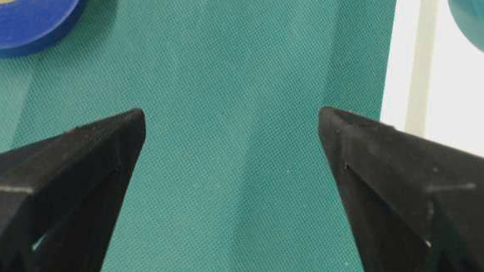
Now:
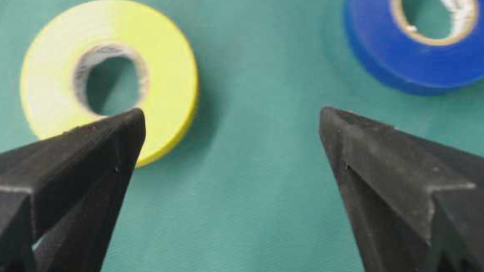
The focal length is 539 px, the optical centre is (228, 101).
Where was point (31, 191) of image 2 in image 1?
on the gripper
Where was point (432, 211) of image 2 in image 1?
on the gripper
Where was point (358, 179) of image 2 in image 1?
on the gripper
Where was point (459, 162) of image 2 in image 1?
on the gripper
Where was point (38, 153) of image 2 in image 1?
on the gripper
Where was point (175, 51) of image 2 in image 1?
out of view
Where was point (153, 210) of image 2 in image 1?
out of view
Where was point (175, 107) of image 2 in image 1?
out of view
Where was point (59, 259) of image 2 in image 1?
on the gripper
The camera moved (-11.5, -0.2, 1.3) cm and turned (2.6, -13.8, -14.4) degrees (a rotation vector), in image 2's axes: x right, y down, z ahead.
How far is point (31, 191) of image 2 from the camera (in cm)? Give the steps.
Same point in image 1: it moves with the camera, so can't triangulate
Depth ≈ 8.9 cm
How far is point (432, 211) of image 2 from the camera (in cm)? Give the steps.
Same point in image 1: it moves with the camera, so can't triangulate
Depth ≈ 8.5 cm
